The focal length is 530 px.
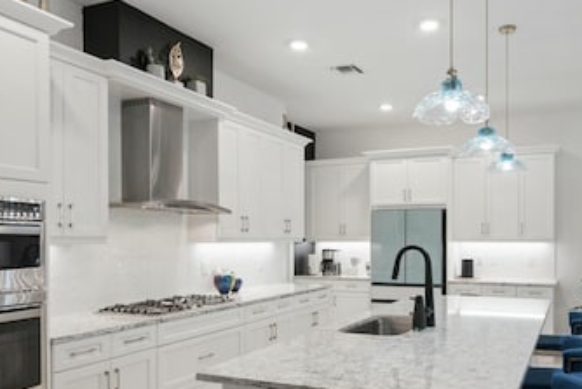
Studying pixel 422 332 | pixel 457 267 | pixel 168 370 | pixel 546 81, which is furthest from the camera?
pixel 457 267

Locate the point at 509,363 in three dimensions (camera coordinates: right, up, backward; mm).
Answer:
(844, -652, -1873)

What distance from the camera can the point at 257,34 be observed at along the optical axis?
4.36m

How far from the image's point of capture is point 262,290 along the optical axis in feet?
17.6

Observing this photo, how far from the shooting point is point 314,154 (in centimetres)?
764

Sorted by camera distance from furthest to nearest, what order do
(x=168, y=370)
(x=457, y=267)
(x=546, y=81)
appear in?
(x=457, y=267)
(x=546, y=81)
(x=168, y=370)

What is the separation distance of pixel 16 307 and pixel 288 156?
3540mm

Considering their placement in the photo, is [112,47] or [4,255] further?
[112,47]

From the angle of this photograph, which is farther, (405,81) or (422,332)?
(405,81)

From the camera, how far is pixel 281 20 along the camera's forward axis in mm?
4054

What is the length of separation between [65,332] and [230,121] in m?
2.49

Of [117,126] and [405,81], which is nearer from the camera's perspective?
[117,126]

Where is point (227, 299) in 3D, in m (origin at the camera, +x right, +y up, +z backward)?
(-0.50, -0.87, -4.42)

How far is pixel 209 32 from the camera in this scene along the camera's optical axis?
4408mm

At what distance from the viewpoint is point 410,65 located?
4.80m

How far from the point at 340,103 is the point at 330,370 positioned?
474cm

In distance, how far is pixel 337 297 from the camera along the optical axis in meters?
6.37

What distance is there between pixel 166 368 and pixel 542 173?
4.51m

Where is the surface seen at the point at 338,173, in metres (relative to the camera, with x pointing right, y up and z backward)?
(0.66, 0.26, -6.93)

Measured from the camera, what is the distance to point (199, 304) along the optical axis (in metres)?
4.08

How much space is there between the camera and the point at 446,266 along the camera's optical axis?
594 cm

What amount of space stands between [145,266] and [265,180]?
1.58 meters

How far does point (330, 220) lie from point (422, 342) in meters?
4.61
